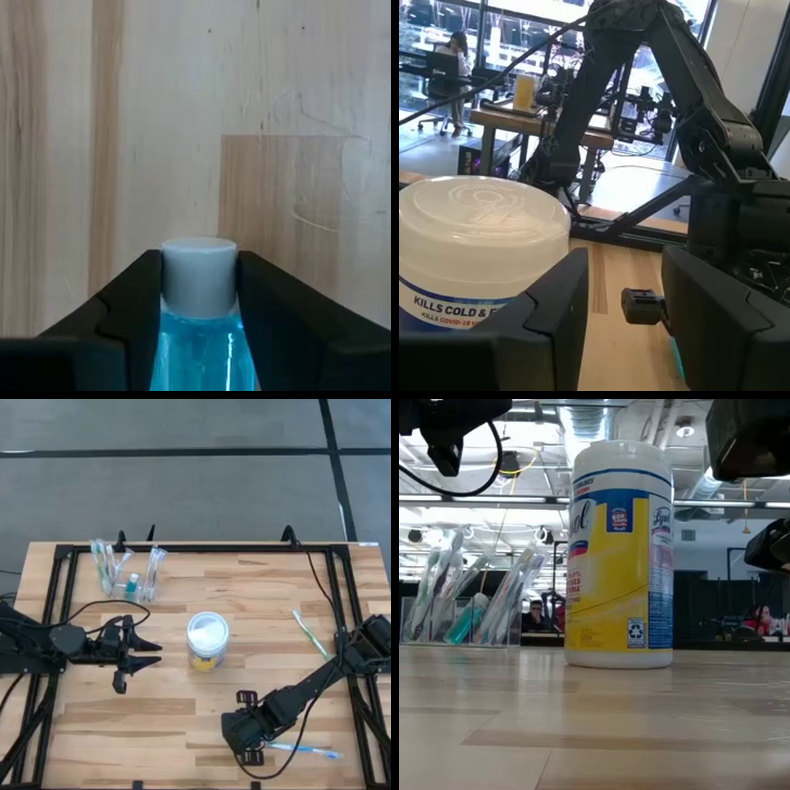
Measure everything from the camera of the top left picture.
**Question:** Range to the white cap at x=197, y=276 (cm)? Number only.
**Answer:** 9.5

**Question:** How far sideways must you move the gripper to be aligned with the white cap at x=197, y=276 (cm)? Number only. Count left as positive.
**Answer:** +0.2

